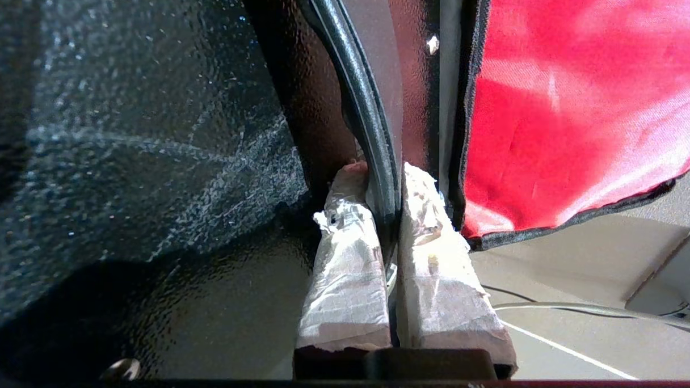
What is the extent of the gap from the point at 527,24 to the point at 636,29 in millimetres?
55

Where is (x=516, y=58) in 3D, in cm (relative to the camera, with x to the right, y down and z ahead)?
(9.7, -7.7, 20.5)

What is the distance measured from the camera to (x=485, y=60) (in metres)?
0.207

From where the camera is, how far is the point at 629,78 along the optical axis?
0.200 m

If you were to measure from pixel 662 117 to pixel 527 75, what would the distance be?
0.083m

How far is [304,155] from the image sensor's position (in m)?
0.120

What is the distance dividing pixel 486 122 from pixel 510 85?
1.01 inches

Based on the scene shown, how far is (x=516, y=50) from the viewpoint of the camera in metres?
0.202

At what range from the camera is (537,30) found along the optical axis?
0.193 metres

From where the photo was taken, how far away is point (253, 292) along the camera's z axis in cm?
12.2

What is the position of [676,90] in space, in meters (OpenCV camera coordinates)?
(0.186, -0.058, 0.200)

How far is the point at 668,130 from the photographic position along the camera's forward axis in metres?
0.212

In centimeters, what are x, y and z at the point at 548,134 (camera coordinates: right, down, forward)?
(12.6, -3.7, 22.4)

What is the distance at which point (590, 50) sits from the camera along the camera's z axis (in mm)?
195

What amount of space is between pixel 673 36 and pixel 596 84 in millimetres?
38

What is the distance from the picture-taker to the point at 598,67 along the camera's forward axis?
0.199 metres
